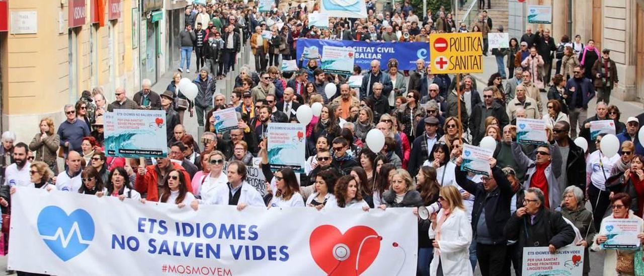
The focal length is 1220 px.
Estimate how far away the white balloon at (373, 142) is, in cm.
1421.9
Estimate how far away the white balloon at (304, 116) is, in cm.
1665.6
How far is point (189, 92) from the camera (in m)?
20.516
